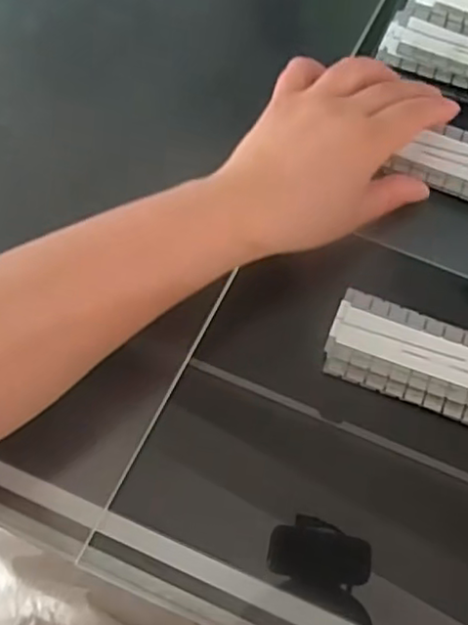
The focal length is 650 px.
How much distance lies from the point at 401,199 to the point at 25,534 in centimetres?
26.1

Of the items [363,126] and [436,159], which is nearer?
[363,126]

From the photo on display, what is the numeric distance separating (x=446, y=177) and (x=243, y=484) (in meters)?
1.105

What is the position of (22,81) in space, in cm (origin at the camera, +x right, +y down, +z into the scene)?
(-13.0, -14.4, 42.7)

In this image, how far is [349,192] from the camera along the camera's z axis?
12.56 inches

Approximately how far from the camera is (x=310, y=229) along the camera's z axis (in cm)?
32.2

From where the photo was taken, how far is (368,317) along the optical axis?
343 mm

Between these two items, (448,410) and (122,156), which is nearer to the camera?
(448,410)

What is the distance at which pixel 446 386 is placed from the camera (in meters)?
0.330

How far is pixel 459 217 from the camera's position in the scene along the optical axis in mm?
375

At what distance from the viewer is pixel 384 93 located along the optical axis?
333mm

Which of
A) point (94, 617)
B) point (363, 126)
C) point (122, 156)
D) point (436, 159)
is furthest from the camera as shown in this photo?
point (94, 617)

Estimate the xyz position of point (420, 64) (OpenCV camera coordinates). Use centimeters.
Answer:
(11.2, -14.7, 38.4)

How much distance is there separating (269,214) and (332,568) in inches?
19.08

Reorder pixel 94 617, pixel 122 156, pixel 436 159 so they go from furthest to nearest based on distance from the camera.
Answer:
pixel 94 617 > pixel 122 156 > pixel 436 159

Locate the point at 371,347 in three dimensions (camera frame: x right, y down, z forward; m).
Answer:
(0.074, 0.019, 0.339)

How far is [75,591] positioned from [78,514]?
0.649 ft

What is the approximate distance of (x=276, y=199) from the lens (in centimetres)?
31.0

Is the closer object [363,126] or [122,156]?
[363,126]

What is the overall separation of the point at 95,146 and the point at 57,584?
0.319 meters

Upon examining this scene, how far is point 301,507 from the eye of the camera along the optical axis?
1.398m

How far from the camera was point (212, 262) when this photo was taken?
311 mm

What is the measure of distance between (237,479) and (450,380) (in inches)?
43.07
